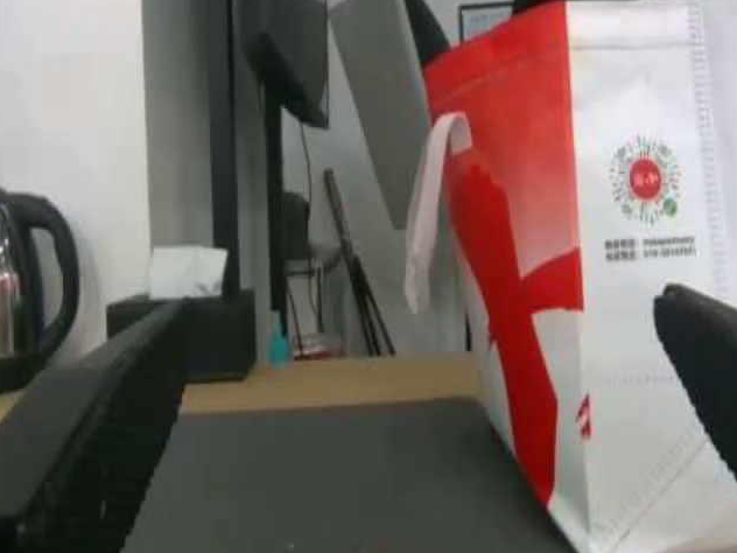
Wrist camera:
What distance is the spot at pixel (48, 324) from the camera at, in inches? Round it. Around 36in.
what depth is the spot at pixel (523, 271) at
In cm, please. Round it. Around 38cm.
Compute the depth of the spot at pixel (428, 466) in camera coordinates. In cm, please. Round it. Around 52cm.
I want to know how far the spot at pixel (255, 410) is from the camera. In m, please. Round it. Around 0.71m.
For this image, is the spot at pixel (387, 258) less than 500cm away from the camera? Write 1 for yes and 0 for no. 1
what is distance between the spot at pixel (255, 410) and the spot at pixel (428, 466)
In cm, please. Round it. Around 27cm.
